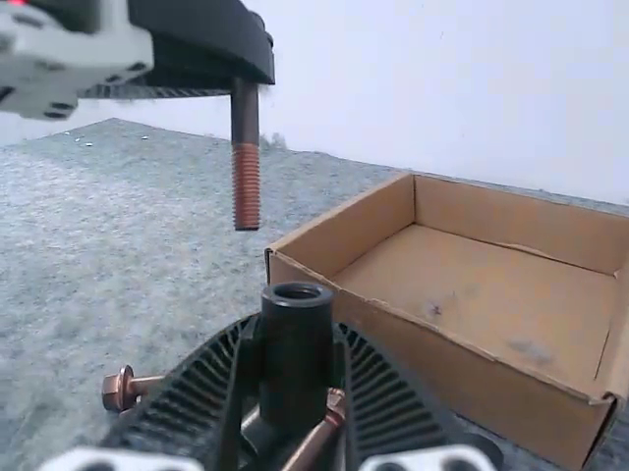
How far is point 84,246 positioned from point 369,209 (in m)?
0.206

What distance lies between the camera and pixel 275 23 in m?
0.506

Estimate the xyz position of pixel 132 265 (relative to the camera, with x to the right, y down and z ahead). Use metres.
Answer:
(-0.128, 0.019, 0.295)

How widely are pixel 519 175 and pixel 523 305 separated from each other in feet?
0.725

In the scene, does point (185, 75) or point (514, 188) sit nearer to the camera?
point (185, 75)

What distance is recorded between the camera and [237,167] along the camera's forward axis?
5.67 inches

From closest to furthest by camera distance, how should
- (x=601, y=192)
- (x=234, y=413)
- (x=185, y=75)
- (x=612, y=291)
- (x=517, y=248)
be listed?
(x=234, y=413) → (x=185, y=75) → (x=612, y=291) → (x=517, y=248) → (x=601, y=192)

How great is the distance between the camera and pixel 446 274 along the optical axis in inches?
11.35

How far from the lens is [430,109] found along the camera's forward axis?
0.457m

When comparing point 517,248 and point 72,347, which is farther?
point 517,248

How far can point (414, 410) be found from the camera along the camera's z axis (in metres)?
0.085

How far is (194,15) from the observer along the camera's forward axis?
101 mm

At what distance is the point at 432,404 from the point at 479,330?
16.7 cm

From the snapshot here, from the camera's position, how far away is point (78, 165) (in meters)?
0.506

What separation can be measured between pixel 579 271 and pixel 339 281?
0.514ft

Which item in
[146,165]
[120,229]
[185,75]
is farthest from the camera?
[146,165]

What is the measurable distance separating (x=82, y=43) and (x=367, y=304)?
139 millimetres

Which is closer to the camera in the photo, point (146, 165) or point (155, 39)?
point (155, 39)

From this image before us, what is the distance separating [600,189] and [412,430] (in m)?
0.410

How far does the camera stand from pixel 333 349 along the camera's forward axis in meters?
0.114

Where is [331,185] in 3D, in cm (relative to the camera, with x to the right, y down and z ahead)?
(0.7, -5.0, 44.1)

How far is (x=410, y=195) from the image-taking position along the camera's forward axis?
1.097ft

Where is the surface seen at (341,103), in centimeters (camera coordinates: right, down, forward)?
(1.9, -15.2, 50.6)
